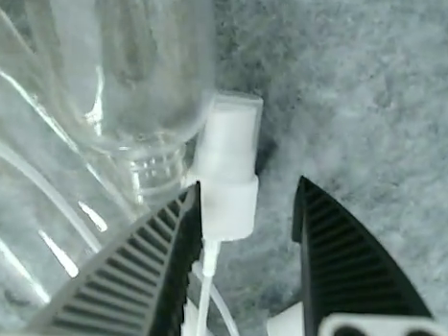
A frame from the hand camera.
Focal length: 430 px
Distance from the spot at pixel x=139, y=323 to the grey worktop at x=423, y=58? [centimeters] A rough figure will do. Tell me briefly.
~12 centimetres
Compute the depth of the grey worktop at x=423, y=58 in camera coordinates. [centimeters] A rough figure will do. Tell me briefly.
14 centimetres from the camera.
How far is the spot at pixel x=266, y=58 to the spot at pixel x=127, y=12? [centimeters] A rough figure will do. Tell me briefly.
I'd say 5 centimetres.
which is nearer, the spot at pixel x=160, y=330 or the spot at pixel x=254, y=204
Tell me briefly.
Should be the spot at pixel x=160, y=330.
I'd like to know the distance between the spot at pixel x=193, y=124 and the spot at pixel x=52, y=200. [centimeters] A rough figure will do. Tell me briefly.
Straight line: 6 centimetres.
